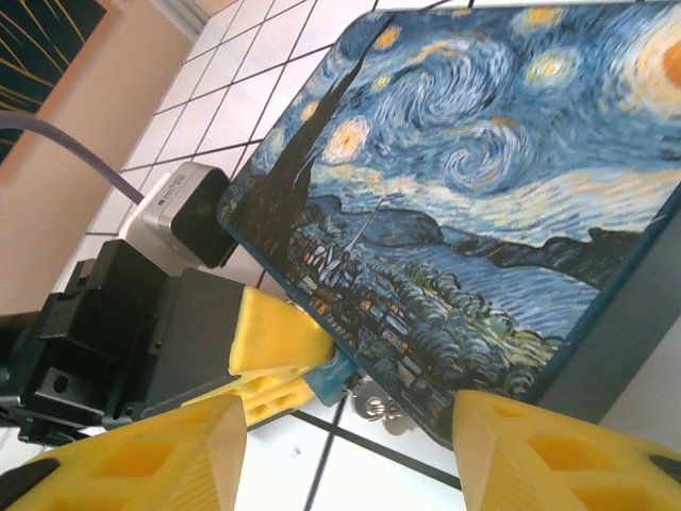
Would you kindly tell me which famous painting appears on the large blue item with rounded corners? It shows The Starry Night by Vincent van Gogh.
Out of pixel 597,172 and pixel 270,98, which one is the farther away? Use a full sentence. Between pixel 597,172 and pixel 270,98, the more distant from the lens is pixel 270,98.
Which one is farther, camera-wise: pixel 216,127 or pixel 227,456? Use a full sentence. In terms of distance to the camera, between pixel 216,127 and pixel 227,456 the larger belongs to pixel 216,127.
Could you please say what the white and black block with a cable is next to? It is next to a corner of the flat object decorated with a swirling night sky.
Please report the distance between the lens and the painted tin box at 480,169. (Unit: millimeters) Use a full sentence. Seen from the camera, the painted tin box at 480,169 lies at a depth of 123 mm.
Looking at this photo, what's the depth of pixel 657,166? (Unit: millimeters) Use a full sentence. Along the camera's viewing axis, pixel 657,166 is 94 mm out.
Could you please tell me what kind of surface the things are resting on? They are resting on a surface of white tiles with dark grout lines.
